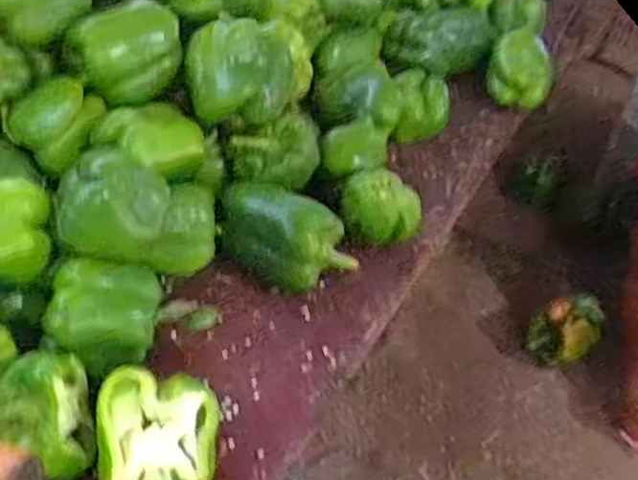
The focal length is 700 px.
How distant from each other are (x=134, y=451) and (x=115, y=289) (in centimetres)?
13.0

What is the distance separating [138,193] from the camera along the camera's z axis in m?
0.557

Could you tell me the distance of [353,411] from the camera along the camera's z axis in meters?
0.947

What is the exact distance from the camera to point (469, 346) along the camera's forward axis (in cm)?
101.0

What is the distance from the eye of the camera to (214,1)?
720mm

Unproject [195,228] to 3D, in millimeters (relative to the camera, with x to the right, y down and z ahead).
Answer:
(-115, -11, 651)

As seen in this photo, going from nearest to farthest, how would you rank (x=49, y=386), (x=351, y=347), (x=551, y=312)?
1. (x=49, y=386)
2. (x=351, y=347)
3. (x=551, y=312)

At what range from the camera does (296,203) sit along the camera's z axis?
2.131 ft

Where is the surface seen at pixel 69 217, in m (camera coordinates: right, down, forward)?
(-0.196, -0.017, 0.547)

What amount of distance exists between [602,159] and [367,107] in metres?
1.266

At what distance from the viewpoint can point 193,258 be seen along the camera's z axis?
2.148 ft

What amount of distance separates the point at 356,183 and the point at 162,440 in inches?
13.17

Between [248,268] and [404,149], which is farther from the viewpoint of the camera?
[404,149]

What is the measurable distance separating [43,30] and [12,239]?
0.217 m

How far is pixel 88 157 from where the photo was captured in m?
0.564

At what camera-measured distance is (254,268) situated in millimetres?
676

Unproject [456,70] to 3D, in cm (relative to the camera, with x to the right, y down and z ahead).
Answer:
(20.1, -24.8, 102.0)

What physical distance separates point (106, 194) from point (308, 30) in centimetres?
37.6

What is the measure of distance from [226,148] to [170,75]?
0.092 meters

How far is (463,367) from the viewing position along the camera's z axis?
1.006m

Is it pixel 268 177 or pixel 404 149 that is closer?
pixel 268 177

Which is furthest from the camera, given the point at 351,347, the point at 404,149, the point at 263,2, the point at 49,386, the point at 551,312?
the point at 551,312
